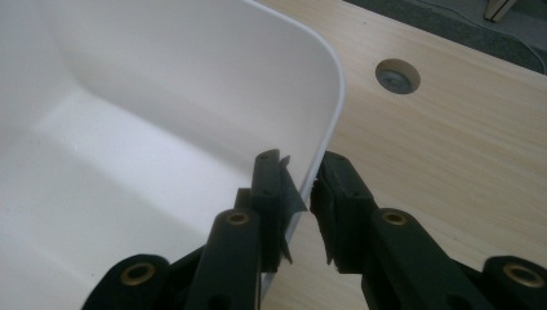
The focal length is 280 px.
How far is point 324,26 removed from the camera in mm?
333

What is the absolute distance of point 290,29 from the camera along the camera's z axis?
0.420 ft

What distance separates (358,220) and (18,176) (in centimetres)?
29.7

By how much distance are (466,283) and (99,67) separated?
0.988 ft

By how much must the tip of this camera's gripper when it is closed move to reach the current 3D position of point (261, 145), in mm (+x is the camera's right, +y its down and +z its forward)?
(-18, -14, 113)

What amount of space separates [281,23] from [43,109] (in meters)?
0.260

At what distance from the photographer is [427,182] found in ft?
0.835

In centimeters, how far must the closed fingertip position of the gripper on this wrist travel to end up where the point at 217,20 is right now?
10.6

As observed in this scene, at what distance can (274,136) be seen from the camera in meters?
0.211

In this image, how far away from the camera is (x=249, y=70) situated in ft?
0.587

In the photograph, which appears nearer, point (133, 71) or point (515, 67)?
point (133, 71)

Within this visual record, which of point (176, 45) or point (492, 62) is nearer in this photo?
point (176, 45)

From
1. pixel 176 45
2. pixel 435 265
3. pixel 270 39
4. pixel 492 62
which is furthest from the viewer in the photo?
pixel 492 62

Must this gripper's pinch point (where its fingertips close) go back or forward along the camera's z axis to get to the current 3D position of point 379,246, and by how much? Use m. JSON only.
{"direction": "back", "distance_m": 0.049}

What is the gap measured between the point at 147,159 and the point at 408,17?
1380mm

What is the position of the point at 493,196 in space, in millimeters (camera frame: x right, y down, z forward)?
(199, 38, 251)

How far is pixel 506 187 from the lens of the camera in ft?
0.835

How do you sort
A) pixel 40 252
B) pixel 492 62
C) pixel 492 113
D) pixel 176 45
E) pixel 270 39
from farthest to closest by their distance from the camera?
pixel 492 62, pixel 492 113, pixel 40 252, pixel 176 45, pixel 270 39

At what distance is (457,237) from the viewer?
235 mm

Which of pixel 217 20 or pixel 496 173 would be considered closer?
pixel 217 20

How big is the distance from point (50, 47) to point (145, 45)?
10.7 cm

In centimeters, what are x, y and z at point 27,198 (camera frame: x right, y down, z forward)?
(-20.8, 3.7, 23.6)

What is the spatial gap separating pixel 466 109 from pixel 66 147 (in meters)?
0.394

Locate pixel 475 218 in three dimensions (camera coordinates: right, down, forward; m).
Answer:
(0.176, 0.056, 0.242)

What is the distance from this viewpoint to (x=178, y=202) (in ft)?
0.774

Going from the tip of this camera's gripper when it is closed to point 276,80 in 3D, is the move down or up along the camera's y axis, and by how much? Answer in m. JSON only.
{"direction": "up", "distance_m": 0.052}

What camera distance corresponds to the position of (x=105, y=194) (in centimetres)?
23.8
